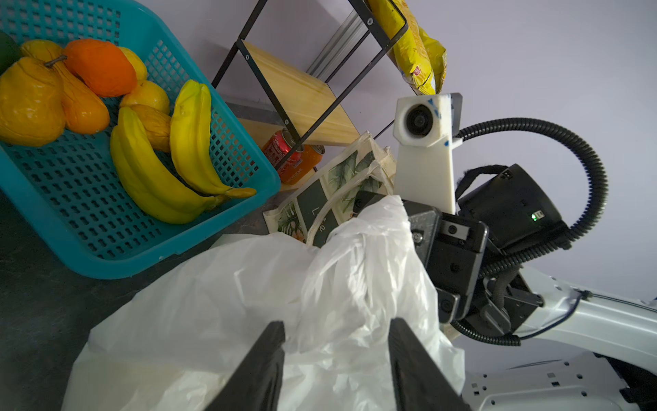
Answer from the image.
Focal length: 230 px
Prompt: If a grasp were aimed at the exact centre of this view, on which side of the gripper would the yellow banana near (156, 190) be, left or right?
Response: Left

Prompt: Is less or more of the teal basket near (60, 183) found on the photo's left half than on its right half?
Response: More

